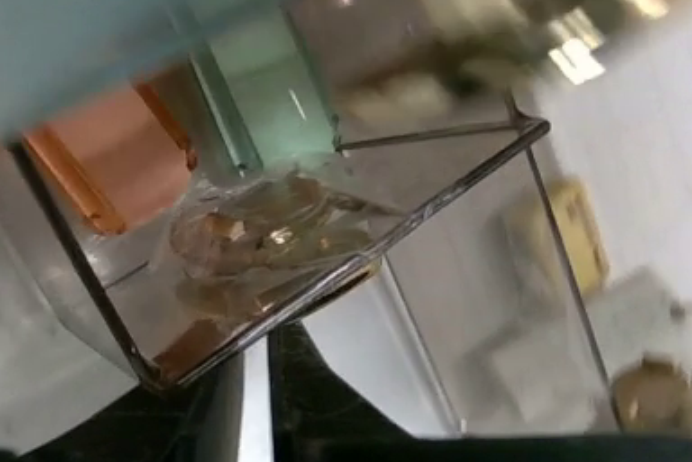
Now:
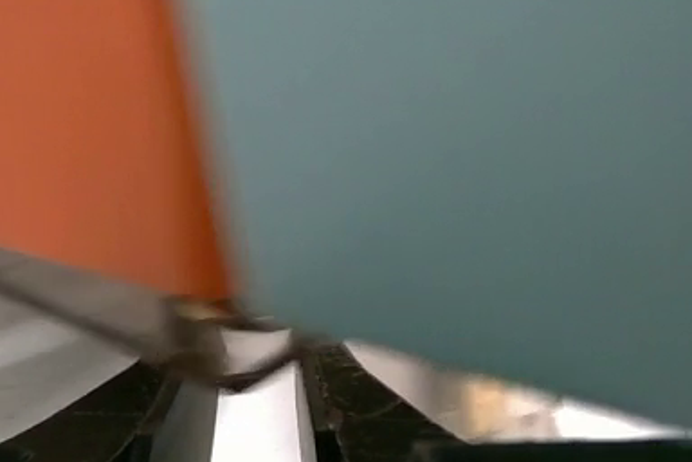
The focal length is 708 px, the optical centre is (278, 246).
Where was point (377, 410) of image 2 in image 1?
on the gripper
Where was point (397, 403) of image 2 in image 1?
on the gripper
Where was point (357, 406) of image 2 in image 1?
on the gripper
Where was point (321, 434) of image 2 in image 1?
on the gripper
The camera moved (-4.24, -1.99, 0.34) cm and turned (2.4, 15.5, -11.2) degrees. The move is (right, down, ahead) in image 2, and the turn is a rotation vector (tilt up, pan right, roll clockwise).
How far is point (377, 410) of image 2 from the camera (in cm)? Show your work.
In image 1: it moves with the camera, so can't triangulate
Depth by eye: about 8.9 cm
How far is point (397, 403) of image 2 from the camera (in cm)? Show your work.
In image 1: it moves with the camera, so can't triangulate
Depth by eye: about 9.2 cm
